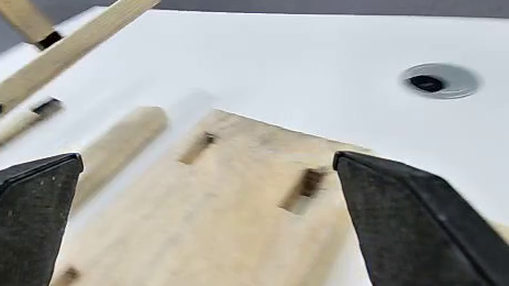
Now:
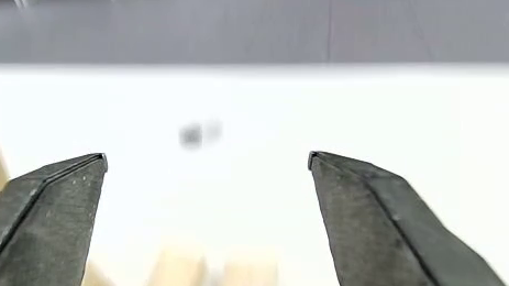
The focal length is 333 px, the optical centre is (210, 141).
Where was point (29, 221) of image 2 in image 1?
on the gripper
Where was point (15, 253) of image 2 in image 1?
on the gripper
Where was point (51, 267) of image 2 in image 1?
on the gripper
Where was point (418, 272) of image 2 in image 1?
on the gripper
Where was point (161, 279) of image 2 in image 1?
hidden
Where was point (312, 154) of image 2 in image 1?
on the gripper
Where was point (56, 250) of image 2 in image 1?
on the gripper
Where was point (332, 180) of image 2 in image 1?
on the gripper
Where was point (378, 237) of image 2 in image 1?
on the gripper
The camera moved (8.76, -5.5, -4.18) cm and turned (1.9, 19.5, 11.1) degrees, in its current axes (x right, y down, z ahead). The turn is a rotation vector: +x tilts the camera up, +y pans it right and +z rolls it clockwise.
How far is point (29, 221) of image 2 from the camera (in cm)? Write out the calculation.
Match in image 1: it moves with the camera, so can't triangulate
Depth ≈ 6.2 cm
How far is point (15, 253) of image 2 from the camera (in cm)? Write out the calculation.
Match in image 1: it moves with the camera, so can't triangulate
Depth ≈ 5.8 cm
